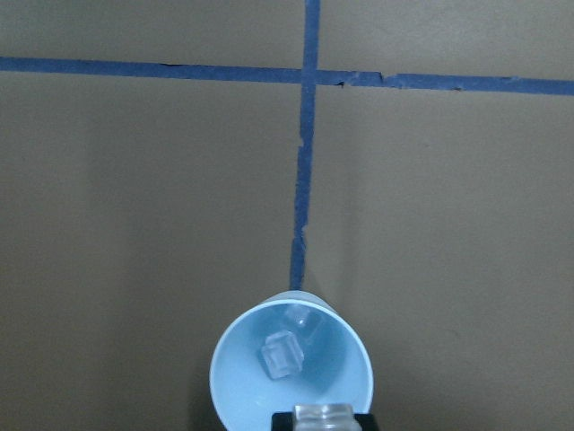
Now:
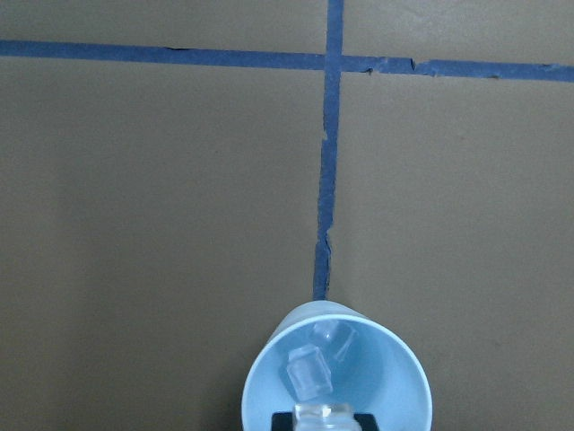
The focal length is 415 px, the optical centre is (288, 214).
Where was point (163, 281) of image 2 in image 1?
[157, 271]
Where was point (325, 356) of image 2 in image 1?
[298, 340]
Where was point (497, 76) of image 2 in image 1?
[459, 88]
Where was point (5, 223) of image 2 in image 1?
[22, 217]
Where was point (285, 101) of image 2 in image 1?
[266, 111]
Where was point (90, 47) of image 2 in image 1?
[95, 63]
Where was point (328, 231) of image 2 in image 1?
[303, 228]
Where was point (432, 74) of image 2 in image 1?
[399, 87]
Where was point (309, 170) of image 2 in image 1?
[287, 173]
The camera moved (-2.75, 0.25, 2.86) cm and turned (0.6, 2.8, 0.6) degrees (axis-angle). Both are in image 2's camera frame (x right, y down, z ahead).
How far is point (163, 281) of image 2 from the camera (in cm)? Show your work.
In image 1: (157, 271)
Lens distortion: small
Without the rotation = (157, 271) rotated by (-0.6, -2.8, -0.6) degrees = (135, 278)
Shift in x = 135 - 163 = -28 px
Pixels from centre = 135 - 288 = -153 px
Depth = (focal length * move right - pixels from centre * move ahead) / shift = (415 * (-2.75) - (-153) * 2.86) / (-28) = (-1141.25 - (-437.58)) / (-28) = -703.67 / (-28) = 25.1 cm
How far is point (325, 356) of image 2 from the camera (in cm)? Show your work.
In image 1: (298, 340)
Lens distortion: small
Without the rotation = (298, 340) rotated by (-0.6, -2.8, -0.6) degrees = (279, 345)
Shift in x = 279 - 325 = -46 px
Pixels from centre = 279 - 288 = -9 px
Depth = (focal length * move right - pixels from centre * move ahead) / shift = (415 * (-2.75) - (-9) * 2.86) / (-46) = (-1141.25 - (-25.74)) / (-46) = -1115.51 / (-46) = 24.3 cm
